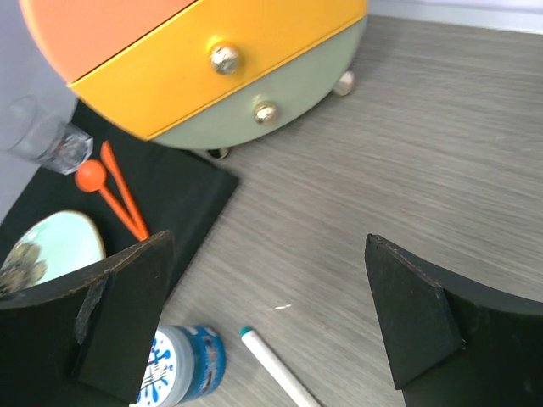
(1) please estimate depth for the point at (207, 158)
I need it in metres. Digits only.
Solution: 0.397
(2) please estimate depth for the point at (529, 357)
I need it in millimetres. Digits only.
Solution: 55
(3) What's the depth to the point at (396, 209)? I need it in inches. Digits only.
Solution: 11.5
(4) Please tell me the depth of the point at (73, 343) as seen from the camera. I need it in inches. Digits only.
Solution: 3.1
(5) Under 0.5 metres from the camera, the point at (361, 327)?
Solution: Yes
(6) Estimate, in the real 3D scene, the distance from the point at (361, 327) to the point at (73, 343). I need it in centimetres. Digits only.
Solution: 23.9
